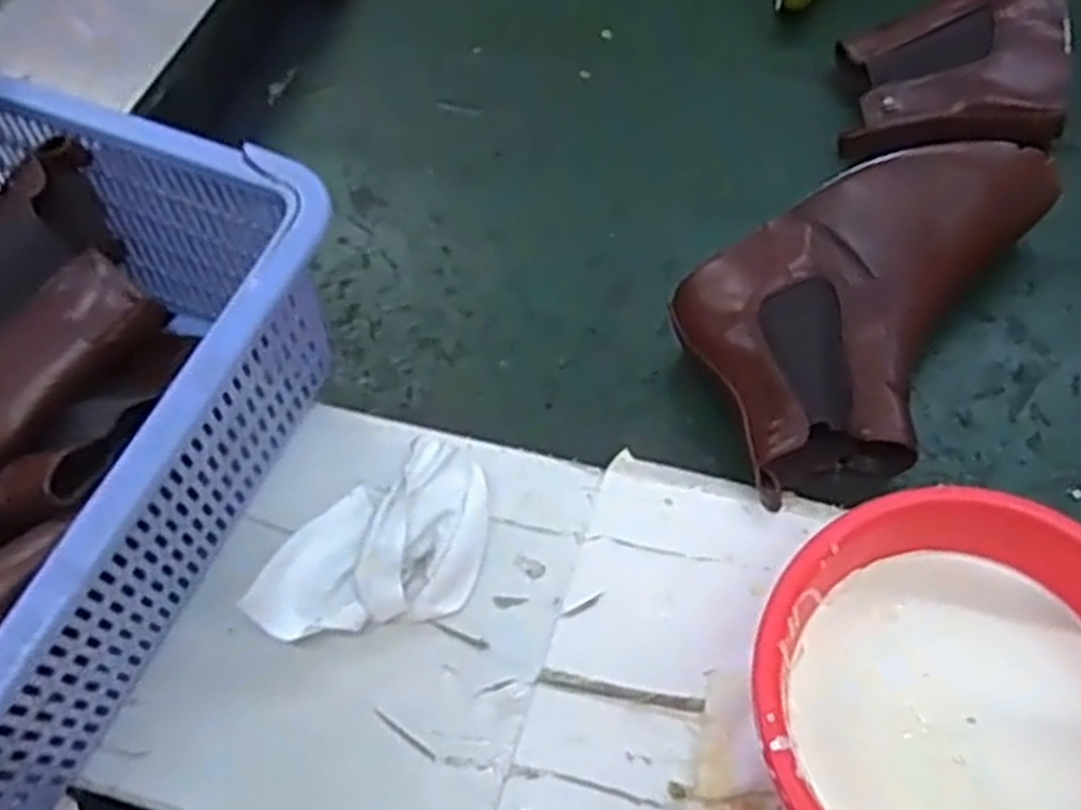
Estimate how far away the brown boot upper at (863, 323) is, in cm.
58.7
